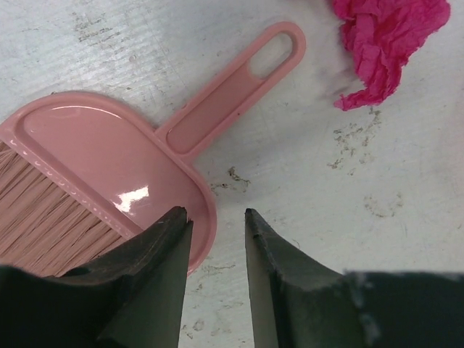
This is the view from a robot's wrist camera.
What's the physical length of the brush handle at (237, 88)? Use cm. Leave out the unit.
8.2

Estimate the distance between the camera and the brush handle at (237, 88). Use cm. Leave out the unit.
14.9

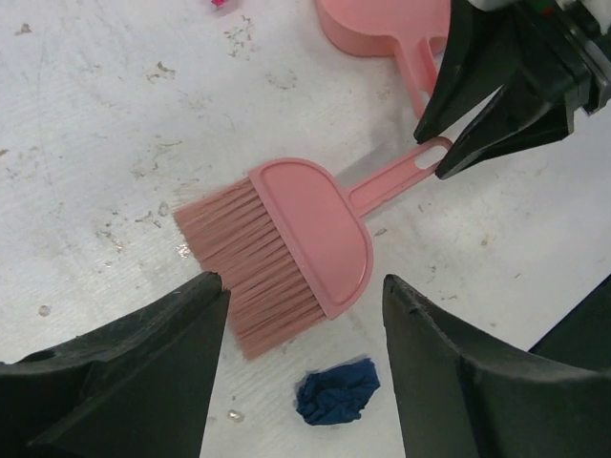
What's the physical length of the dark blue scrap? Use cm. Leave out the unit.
6.2

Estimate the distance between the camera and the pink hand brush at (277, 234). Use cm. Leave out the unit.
27.3

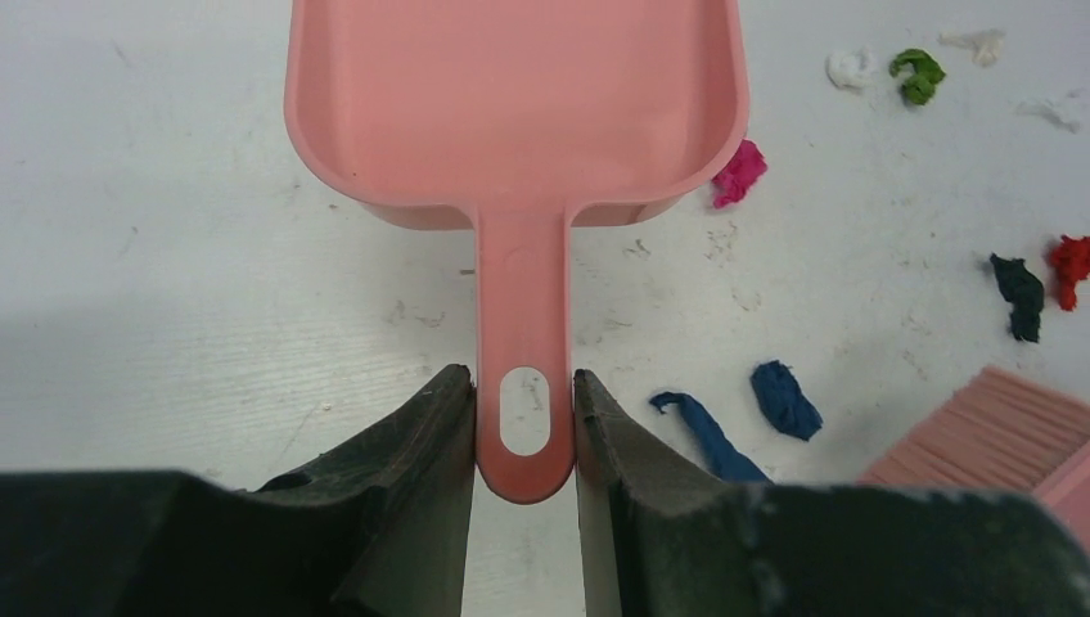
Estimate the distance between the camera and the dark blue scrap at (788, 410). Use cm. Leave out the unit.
39.4

